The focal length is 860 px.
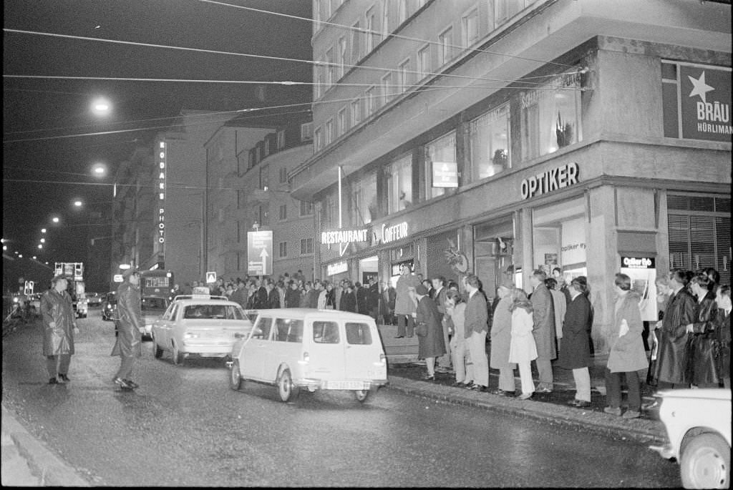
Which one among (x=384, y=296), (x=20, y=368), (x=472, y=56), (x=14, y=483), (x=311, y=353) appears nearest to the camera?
(x=14, y=483)

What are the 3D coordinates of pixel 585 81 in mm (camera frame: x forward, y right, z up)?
(22203, 5667, 4234)

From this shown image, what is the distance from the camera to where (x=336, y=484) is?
754 centimetres

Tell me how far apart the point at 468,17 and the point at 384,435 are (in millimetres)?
20841

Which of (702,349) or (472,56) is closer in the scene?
(702,349)

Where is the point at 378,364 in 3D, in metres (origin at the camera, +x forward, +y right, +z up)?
(14.12, 0.19, -1.96)

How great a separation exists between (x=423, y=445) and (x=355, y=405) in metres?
4.03

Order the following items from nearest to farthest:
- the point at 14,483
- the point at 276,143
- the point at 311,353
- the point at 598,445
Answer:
the point at 14,483 → the point at 598,445 → the point at 311,353 → the point at 276,143

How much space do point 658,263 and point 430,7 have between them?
45.5 feet

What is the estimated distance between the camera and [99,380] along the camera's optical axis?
16.4 meters

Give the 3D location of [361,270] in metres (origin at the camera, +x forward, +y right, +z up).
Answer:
(39.75, -0.22, -1.16)

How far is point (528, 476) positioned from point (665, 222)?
608 inches

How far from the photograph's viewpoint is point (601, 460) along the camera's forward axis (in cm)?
906

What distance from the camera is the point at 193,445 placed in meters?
9.45

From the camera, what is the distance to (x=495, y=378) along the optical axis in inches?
674

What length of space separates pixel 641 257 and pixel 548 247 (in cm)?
341

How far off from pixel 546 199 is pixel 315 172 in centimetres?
1973

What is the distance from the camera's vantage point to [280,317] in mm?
14578

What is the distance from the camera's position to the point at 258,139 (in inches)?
3039

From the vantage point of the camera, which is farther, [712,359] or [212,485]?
[712,359]

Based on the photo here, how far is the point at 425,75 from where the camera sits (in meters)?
30.5

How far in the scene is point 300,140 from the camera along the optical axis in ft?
207

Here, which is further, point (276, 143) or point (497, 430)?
point (276, 143)
